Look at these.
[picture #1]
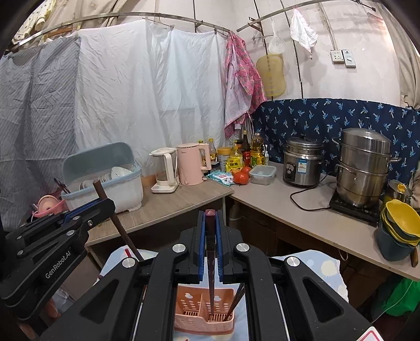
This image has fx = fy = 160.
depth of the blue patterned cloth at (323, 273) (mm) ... 323
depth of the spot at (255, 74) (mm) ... 1109
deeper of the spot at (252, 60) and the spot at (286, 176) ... spot at (252, 60)
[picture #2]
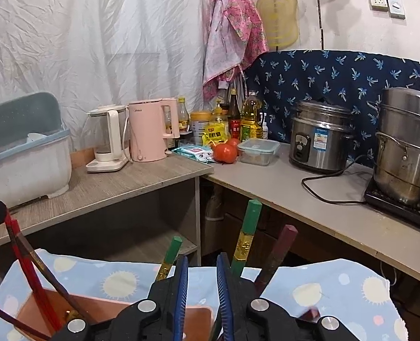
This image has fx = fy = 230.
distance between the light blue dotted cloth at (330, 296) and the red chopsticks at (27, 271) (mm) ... 418
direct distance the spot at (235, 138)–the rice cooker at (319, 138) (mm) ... 365
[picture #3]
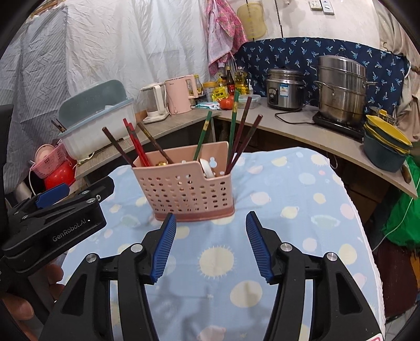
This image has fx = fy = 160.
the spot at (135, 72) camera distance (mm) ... 776
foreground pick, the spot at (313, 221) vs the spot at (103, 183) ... spot at (103, 183)
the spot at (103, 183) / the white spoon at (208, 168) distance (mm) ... 200
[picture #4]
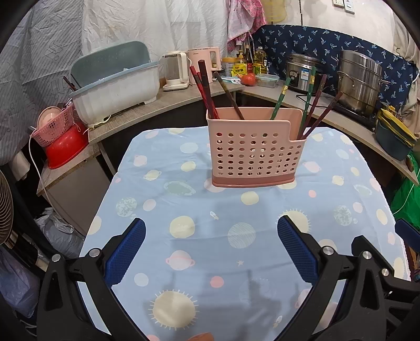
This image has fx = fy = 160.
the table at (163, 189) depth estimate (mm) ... 338
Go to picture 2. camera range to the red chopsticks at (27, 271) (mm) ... 160
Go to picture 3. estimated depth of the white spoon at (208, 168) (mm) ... 308
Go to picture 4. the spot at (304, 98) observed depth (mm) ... 733
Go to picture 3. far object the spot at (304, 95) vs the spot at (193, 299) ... spot at (304, 95)
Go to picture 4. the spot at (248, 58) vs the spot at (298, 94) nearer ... spot at (298, 94)
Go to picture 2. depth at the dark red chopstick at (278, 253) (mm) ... 129
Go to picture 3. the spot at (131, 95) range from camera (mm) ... 845
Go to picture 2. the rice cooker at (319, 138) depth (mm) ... 762
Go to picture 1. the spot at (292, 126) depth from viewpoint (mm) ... 1055
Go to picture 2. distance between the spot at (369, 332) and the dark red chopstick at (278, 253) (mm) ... 281
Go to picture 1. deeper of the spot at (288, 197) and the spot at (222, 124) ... spot at (222, 124)
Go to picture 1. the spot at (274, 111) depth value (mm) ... 1135
